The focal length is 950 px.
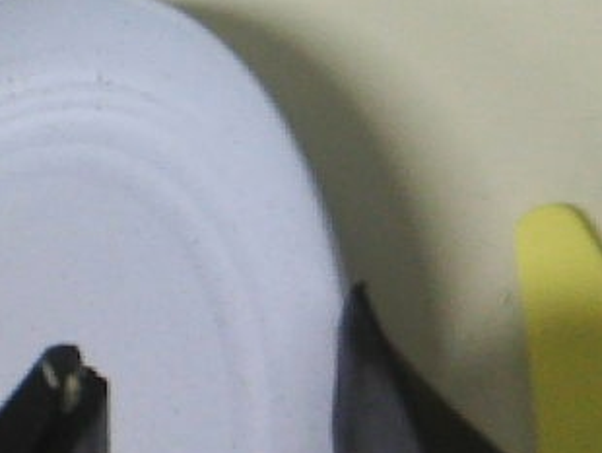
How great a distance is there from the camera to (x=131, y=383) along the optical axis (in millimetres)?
198

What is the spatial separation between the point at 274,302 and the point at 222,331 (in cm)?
1.9

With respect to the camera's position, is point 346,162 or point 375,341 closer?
point 375,341

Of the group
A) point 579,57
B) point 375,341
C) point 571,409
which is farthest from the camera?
point 579,57

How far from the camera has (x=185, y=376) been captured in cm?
19.1

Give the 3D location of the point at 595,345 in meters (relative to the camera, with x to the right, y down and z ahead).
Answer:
(0.043, 0.017, 0.151)

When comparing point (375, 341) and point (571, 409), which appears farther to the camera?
point (571, 409)

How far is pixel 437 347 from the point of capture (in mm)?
168

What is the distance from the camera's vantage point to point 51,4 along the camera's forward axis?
212 mm

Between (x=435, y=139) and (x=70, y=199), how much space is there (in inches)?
3.68

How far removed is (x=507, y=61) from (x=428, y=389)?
0.096 m

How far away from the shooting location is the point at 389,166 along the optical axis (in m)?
0.185

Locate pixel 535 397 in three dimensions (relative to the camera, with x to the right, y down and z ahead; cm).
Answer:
(3.5, 2.6, 15.3)

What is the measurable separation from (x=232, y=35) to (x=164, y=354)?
2.94 inches

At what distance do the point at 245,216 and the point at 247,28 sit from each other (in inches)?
2.16

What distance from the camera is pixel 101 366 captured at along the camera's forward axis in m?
0.204

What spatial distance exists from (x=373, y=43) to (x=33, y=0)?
8.0cm

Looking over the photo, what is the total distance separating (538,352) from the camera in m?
0.155

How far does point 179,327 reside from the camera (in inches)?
7.73

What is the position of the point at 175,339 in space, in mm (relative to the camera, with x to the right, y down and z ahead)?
(-26, 23, 196)

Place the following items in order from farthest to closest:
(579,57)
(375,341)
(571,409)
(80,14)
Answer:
(80,14), (579,57), (571,409), (375,341)

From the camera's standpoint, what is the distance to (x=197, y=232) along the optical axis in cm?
19.9
